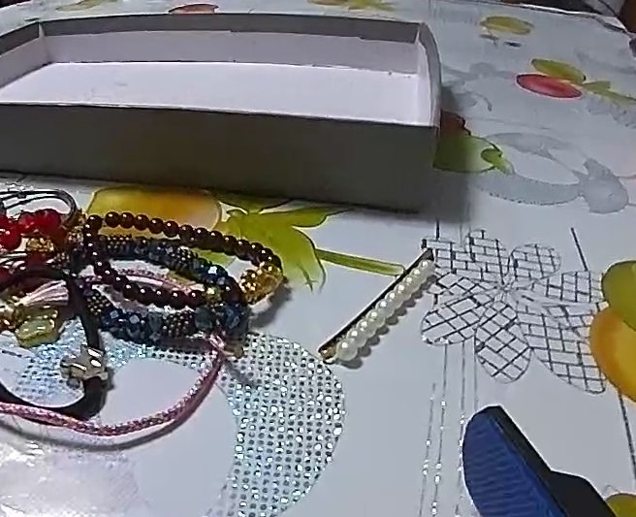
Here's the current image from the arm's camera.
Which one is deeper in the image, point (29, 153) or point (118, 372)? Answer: I think point (29, 153).
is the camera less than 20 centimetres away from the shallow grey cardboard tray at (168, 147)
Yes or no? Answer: no
